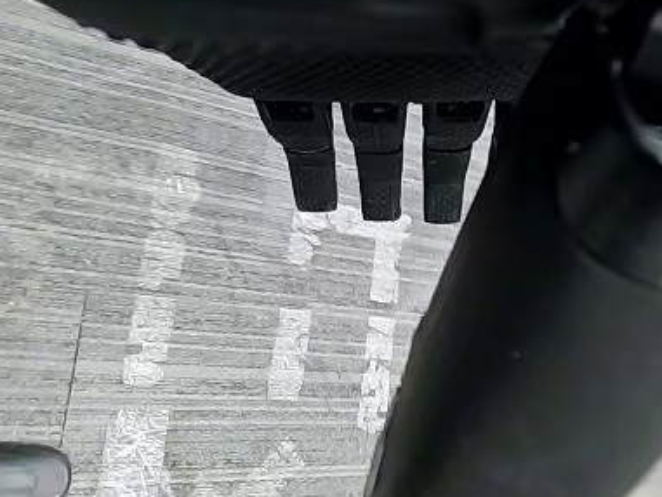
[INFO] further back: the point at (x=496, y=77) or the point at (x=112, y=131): point at (x=112, y=131)
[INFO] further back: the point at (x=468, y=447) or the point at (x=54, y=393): point at (x=54, y=393)
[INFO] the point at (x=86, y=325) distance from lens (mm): 576
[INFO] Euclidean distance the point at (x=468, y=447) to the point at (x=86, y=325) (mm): 580
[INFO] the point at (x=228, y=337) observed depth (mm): 623
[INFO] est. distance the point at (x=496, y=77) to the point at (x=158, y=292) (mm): 585
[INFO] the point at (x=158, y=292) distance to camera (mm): 606
